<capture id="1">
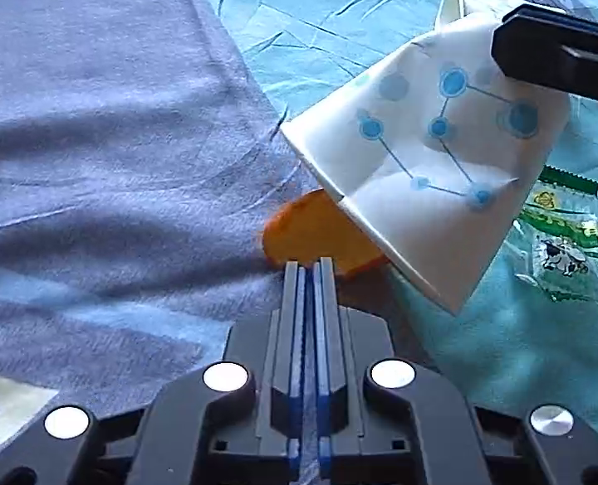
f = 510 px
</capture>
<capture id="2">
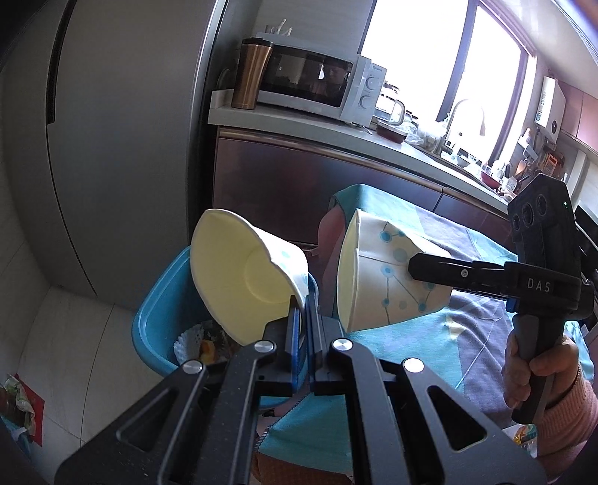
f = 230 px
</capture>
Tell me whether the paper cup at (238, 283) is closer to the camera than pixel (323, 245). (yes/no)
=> Yes
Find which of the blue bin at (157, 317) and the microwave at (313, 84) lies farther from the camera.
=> The microwave
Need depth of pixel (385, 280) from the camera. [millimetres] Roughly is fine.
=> 142 millimetres
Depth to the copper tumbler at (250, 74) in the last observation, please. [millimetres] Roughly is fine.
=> 467 millimetres
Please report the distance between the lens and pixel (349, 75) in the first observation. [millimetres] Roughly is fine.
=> 259 millimetres
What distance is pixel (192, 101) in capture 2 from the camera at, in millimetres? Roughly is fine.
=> 372 millimetres
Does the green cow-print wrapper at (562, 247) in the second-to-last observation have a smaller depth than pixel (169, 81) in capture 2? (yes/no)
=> Yes
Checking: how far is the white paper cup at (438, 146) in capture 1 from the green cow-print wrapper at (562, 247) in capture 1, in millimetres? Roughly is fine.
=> 82 millimetres
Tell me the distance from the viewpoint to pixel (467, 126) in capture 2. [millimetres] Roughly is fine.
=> 968 millimetres
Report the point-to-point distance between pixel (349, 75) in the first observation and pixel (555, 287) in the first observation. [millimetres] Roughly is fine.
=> 151 millimetres
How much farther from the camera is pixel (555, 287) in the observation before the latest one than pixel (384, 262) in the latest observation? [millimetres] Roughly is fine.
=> 36 millimetres
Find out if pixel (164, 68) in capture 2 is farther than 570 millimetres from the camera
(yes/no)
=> No
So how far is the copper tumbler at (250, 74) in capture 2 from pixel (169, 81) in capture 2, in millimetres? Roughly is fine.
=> 222 millimetres
